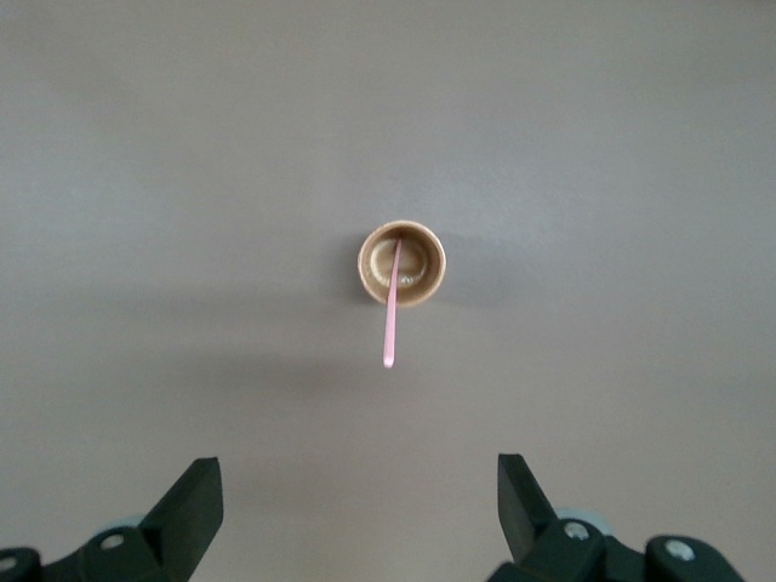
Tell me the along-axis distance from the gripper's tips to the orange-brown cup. 39.3 cm
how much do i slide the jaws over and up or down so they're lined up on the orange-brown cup 5.0 cm to the right, 5.2 cm up
